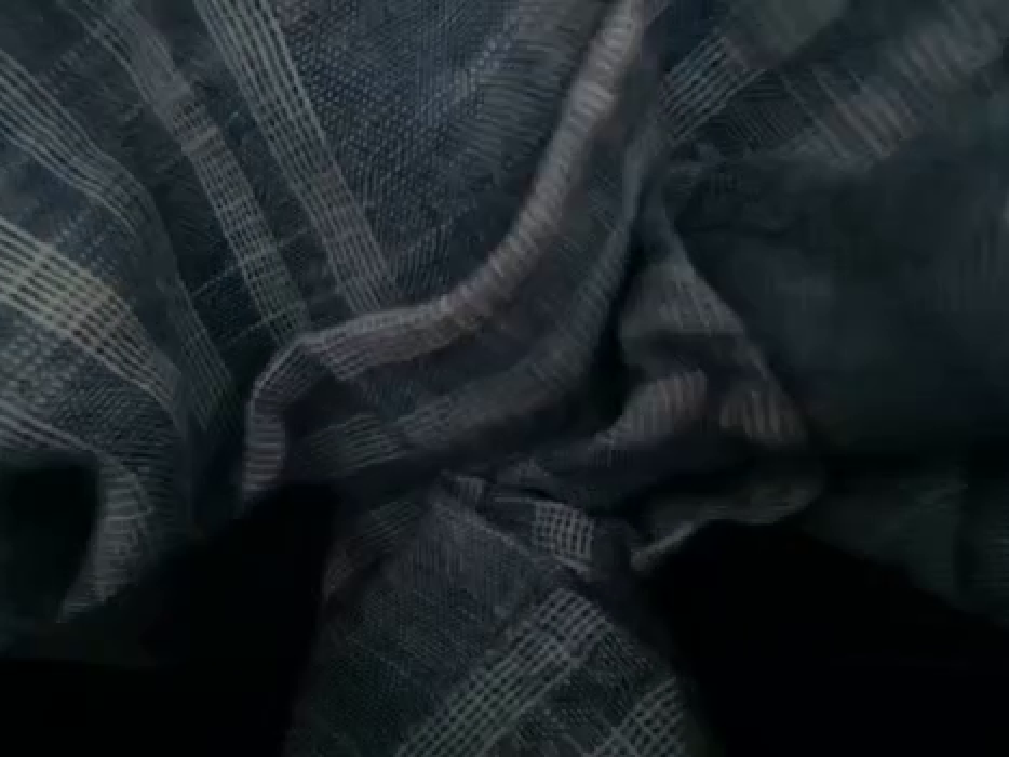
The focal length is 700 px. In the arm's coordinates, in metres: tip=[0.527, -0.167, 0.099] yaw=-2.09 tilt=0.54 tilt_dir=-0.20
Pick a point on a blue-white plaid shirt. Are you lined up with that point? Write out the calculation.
Blue-white plaid shirt: at (437, 325)
Where the gripper would land: (484, 511)
Error right in the picture ≈ -0.003 m
Error up in the picture ≈ 0.024 m
Picture right, in the arm's axes = (cos(yaw), sin(yaw)) = (cos(-2.09), sin(-2.09)) = (-0.496, -0.868)
Picture up, in the arm's axes = (-sin(yaw), cos(yaw)) = (0.868, -0.496)
Move = error right * picture right + error up * picture up = -0.003 * (-0.496, -0.868) + 0.024 * (0.868, -0.496) = (0.022, -0.009) m
Goal = tip + move = (0.527, -0.167) + (0.022, -0.009) = (0.549, -0.176) m
Distance to move = sqrt(0.022^2 + (-0.009)^2) = 0.024 m
Lined up (within 0.02 m)? 0.024 >= 0.02, so no
